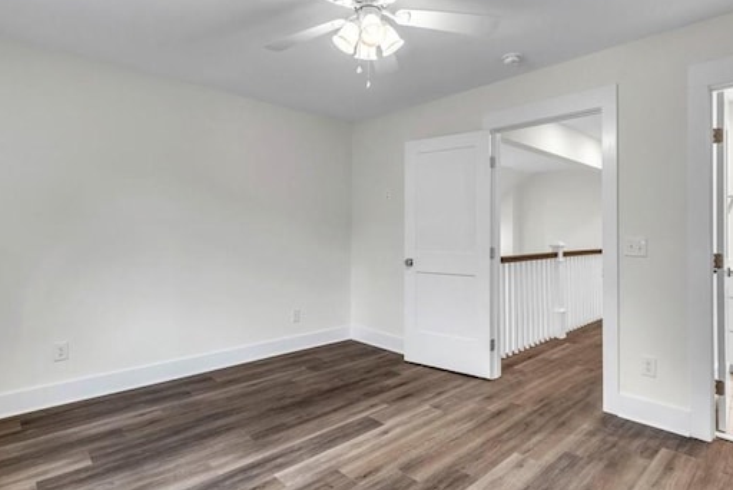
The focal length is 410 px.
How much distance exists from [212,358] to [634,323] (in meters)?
3.21

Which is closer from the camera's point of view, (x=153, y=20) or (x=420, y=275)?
(x=153, y=20)

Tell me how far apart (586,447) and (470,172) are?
2.08 metres

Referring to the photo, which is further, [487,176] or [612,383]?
[487,176]

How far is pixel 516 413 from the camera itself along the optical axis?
109 inches

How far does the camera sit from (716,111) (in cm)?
239

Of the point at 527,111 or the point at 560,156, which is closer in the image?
the point at 527,111

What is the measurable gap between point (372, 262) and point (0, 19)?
3.38 m

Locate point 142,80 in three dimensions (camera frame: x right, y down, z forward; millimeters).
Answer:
(-1744, -1280, 3146)

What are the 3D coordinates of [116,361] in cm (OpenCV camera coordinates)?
(-186, 87, 309)

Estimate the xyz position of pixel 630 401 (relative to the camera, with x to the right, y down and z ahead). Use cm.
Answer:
(168, 99, 267)

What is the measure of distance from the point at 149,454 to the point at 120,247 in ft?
5.04

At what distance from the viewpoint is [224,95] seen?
3.59 meters

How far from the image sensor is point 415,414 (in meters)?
2.75

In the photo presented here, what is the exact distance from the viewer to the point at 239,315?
3.76 meters

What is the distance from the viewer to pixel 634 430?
99.5 inches

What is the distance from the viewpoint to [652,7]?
7.16 feet

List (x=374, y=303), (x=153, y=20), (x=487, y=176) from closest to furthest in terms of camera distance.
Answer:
(x=153, y=20)
(x=487, y=176)
(x=374, y=303)

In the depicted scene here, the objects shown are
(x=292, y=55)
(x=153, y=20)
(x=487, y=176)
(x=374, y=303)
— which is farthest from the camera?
(x=374, y=303)

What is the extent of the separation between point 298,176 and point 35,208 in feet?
7.03

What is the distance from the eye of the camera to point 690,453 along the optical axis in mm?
2267

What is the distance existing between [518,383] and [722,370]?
4.22ft

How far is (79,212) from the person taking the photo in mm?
2893
